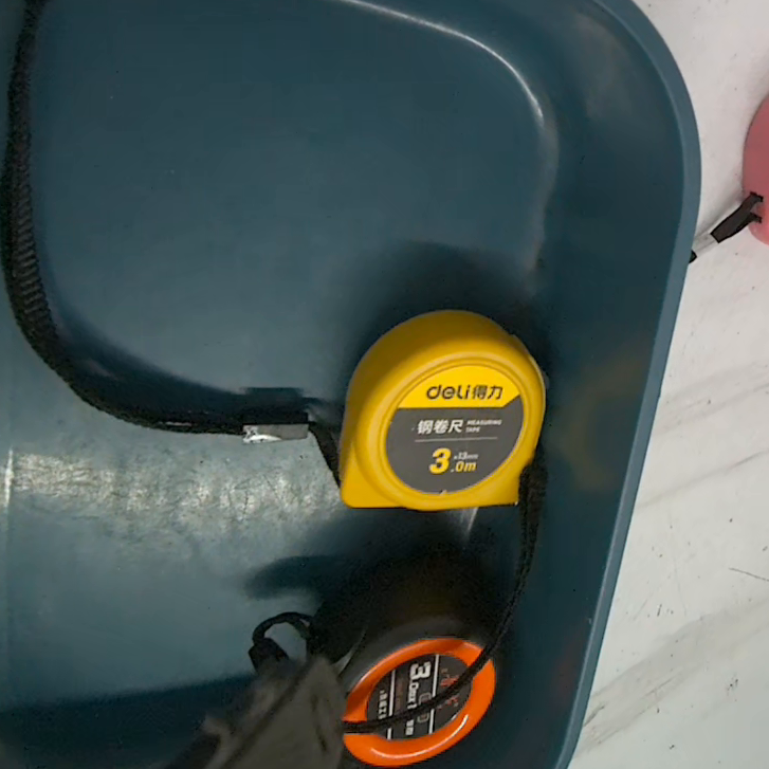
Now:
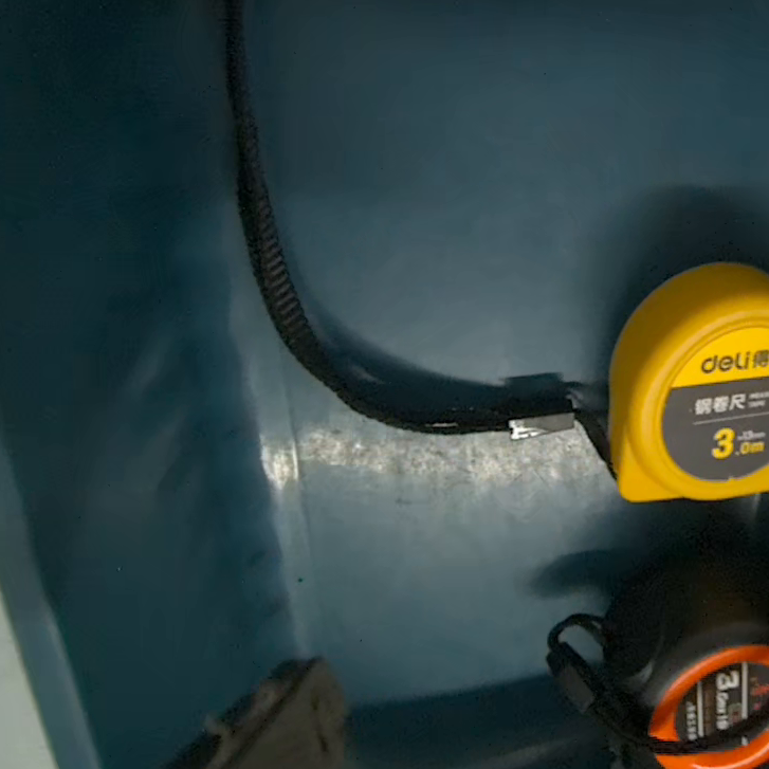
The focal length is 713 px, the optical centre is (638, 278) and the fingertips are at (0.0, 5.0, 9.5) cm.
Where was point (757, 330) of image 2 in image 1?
[478, 368]
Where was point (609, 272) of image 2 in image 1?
[357, 306]
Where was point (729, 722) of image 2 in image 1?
[417, 710]
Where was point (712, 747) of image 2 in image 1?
[400, 733]
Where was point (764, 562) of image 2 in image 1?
[470, 571]
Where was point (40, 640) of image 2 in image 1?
out of view
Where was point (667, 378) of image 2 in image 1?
[395, 400]
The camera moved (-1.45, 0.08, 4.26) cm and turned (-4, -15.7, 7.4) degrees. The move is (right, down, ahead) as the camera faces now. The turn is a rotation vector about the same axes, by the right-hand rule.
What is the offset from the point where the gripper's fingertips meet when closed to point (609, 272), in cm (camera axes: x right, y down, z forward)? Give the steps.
Same point in image 1: (357, 306)
Lens distortion: small
Without the rotation = (357, 306) rotated by (4, 15.7, -7.4) degrees = (568, 277)
Disparity in x = 568 - 609 = -41 px
Pixels from centre = 568 - 638 = -70 px
Depth = (focal length × move right - pixels from centre × move ahead) / disparity = (713 × (-1.45) - (-70) × 4.26) / (-41) = (-1033.85 - (-298.2)) / (-41) = -735.65 / (-41) = 17.9 cm
Right of the camera = (x - centre x) × depth / focal length = (609 - 638) × 17.9 / 713 = -0.7 cm
Down from the camera = (y - centre y) × depth / focal length = (272 - 278) × 17.9 / 713 = -0.2 cm
From the fingertips = (right, down, depth) - fingertips = (-0.7, -0.2, 17.9) - (0.0, 5.0, 9.5) = (-0.7, -5.2, 8.4) cm
Would closing now pinch that exact spot? no
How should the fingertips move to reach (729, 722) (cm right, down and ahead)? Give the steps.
Same point in image 1: (417, 710)
Lens distortion: small
Without the rotation = (417, 710) rotated by (4, 15.7, -7.4) degrees = (672, 642)
Disparity in y = 642 - 722 = -80 px
Pixels from centre = 642 - 278 = 364 px
Depth = (focal length × move down - pixels from centre × move ahead) / disparity = (713 × 0.08 - 364 × 4.26) / (-80) = (57.04 - 1550.64) / (-80) = -1493.6 / (-80) = 18.7 cm
Right of the camera ≈ 2.4 cm
Down from the camera ≈ 11.0 cm
From the fingertips = (right, down, depth) - fingertips = (2.4, 11.0, 18.7) - (0.0, 5.0, 9.5) = (2.4, 6.0, 9.2) cm
Would closing now pinch that exact spot? no
